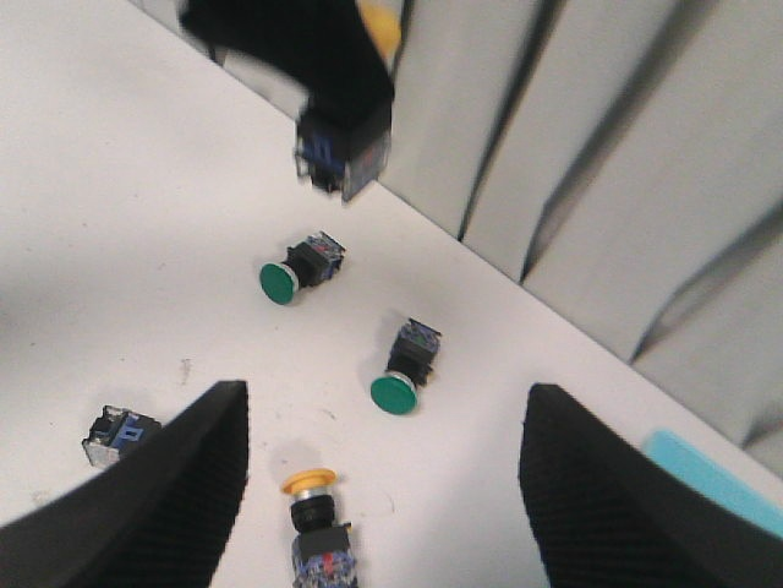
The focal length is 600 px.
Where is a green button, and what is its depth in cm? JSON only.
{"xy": [393, 395], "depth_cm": 47.6}
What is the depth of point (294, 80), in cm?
21.1
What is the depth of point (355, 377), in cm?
50.4
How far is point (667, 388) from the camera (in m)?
0.58
